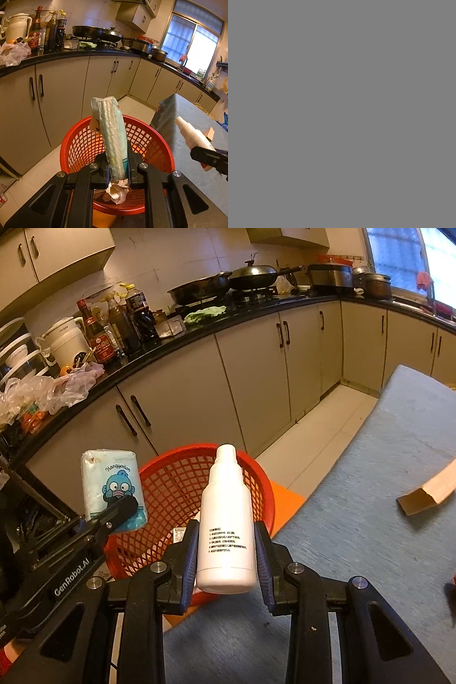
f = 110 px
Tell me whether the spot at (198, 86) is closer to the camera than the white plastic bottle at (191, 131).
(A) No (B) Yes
(A) No
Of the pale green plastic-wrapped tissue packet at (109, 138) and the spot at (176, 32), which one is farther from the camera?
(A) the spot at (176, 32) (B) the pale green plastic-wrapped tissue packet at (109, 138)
(A) the spot at (176, 32)
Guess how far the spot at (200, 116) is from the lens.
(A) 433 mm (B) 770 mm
(A) 433 mm
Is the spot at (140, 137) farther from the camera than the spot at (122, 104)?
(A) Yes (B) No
(B) No
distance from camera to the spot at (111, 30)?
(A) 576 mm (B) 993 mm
(B) 993 mm
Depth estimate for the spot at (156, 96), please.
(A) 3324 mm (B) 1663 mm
(B) 1663 mm
